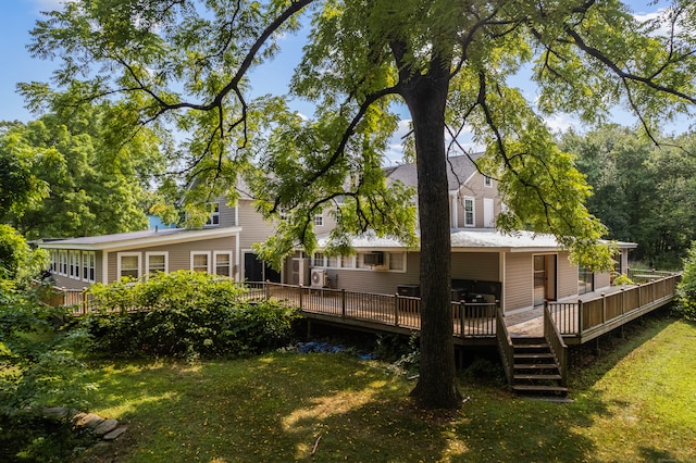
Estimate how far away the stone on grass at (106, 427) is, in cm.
613.7
